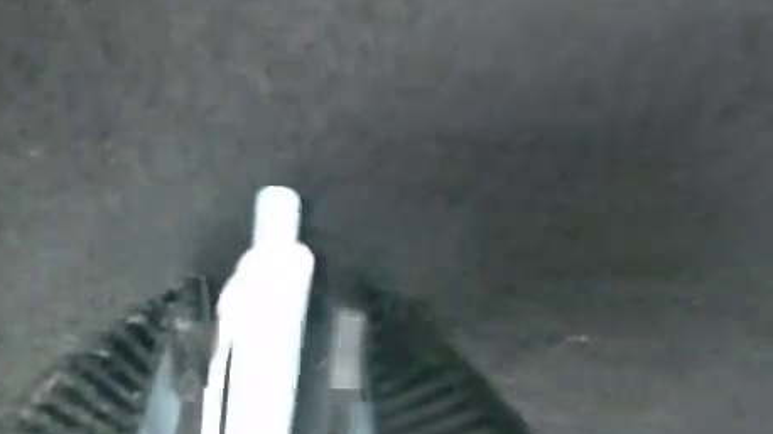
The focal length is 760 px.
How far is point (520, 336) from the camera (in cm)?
12.0
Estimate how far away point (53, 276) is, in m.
0.12
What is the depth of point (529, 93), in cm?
9.8
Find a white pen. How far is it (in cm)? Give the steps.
Location: (252, 384)
Edges: (202, 396), (294, 408)
Span in pixels = √((294 − 202)² + (408 − 396)²) = 93 px
True span ≈ 1.6 cm
Depth = focal length × true span / span in pixels = 760 × 1.6 / 93 = 13.1 cm
